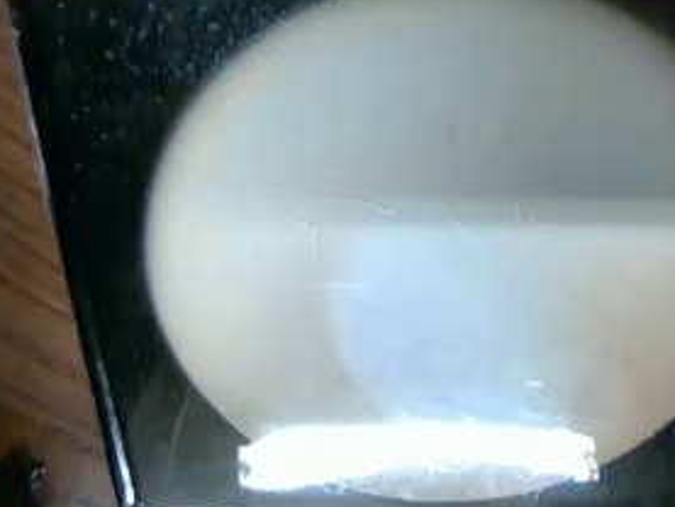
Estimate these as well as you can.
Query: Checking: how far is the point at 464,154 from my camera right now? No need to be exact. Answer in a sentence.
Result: The range from the camera to the point at 464,154 is 70 mm.
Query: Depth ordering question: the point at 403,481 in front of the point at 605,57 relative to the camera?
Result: no
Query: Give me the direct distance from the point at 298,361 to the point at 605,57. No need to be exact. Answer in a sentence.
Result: A straight line from the point at 298,361 to the point at 605,57 would be 42 mm long.
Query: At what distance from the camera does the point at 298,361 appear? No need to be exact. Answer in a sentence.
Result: The depth at the point at 298,361 is 82 mm.
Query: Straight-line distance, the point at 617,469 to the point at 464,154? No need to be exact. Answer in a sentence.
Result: The Euclidean distance from the point at 617,469 to the point at 464,154 measures 42 mm.
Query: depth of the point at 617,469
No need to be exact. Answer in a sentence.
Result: The point at 617,469 lies at roughly 87 mm from the camera.
